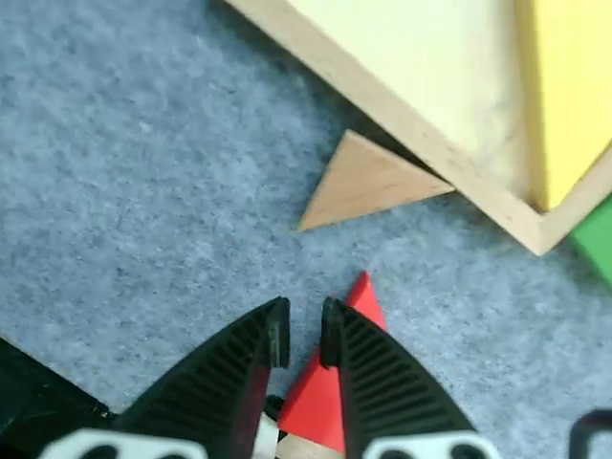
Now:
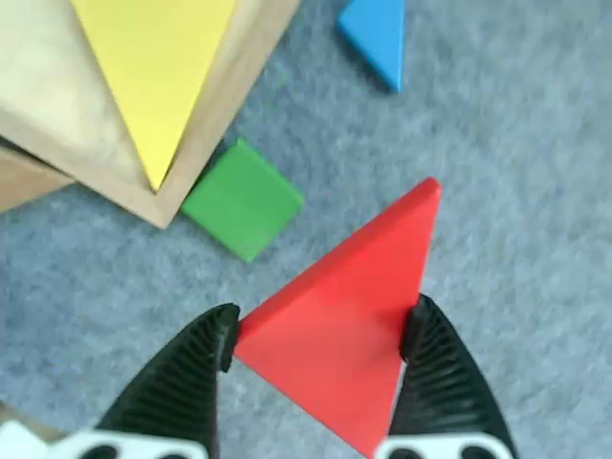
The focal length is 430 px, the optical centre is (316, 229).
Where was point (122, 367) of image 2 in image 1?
hidden
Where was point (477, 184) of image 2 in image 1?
out of view
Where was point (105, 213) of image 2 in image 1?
[458, 228]
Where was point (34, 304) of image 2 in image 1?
hidden
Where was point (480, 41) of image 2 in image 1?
out of view
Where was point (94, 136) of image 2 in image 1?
[491, 133]
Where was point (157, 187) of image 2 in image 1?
[551, 206]
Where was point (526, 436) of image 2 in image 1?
out of view
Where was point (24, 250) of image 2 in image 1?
[350, 262]
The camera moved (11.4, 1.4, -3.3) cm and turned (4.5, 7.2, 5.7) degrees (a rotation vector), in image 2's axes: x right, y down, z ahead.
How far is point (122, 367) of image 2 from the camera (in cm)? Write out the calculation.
Same point in image 1: hidden, so can't triangulate
Depth: about 19.6 cm
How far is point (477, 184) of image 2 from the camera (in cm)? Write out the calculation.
Same point in image 1: out of view, so can't triangulate
Depth: about 19.3 cm
